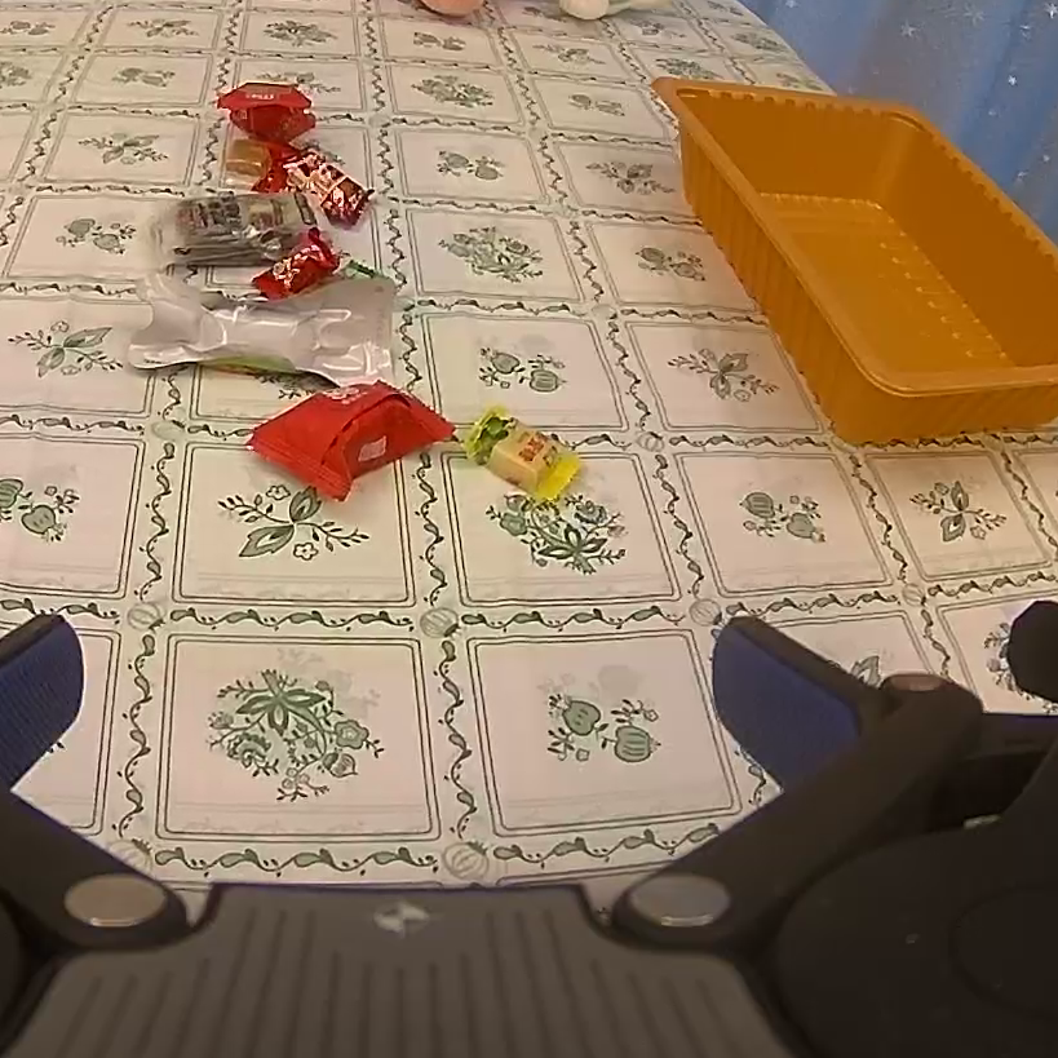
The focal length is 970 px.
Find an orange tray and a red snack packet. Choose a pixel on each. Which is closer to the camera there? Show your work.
Orange tray: pixel (908, 287), depth ≈ 53.7 cm
Red snack packet: pixel (327, 439), depth ≈ 36.2 cm
Depths: 36.2 < 53.7
Closer to the camera: red snack packet
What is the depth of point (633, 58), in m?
0.72
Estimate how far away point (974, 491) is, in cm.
41.1
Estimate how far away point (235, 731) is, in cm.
29.5
